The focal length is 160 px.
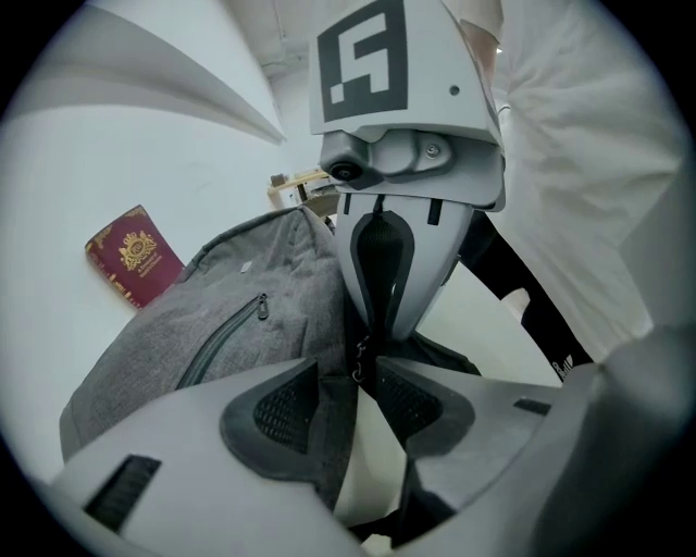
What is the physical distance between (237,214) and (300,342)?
0.951m

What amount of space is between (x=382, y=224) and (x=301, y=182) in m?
1.711

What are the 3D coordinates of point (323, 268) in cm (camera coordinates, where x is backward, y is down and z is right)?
(-15.3, -0.9, -2.2)

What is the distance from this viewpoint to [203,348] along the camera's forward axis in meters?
0.094

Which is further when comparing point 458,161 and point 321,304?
point 321,304

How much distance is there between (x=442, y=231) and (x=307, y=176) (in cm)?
184.1

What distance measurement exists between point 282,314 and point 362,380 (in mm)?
88

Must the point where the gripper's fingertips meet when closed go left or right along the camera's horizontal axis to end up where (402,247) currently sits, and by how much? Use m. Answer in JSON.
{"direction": "right", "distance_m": 0.030}

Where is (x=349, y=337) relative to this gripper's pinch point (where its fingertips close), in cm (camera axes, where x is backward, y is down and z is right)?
(-0.8, -0.9, -0.6)

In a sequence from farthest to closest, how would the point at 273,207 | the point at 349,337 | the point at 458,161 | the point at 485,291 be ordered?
1. the point at 273,207
2. the point at 485,291
3. the point at 349,337
4. the point at 458,161

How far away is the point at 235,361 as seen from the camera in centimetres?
10.0

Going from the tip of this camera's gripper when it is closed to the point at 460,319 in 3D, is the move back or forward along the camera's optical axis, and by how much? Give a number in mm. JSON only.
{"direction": "forward", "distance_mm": 32}

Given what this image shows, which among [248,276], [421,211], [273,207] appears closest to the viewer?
[421,211]

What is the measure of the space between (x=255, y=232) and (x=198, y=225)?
45.0 cm

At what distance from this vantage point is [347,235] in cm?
12.9

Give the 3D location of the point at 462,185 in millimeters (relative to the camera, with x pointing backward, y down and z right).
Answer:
(-71, -50, 62)

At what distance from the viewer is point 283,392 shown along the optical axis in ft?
0.152

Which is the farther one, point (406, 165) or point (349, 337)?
point (349, 337)

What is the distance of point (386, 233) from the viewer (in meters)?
0.119

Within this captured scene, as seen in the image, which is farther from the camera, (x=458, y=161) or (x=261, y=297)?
(x=261, y=297)

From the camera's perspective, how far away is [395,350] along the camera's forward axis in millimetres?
122

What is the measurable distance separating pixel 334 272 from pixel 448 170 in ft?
0.371

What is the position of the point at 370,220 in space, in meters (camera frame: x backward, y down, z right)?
(-0.116, -0.042, 0.017)

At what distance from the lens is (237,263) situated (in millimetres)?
249

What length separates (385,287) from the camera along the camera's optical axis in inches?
5.13

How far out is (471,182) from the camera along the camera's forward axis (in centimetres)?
6.8

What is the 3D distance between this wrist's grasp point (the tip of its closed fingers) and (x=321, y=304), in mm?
48
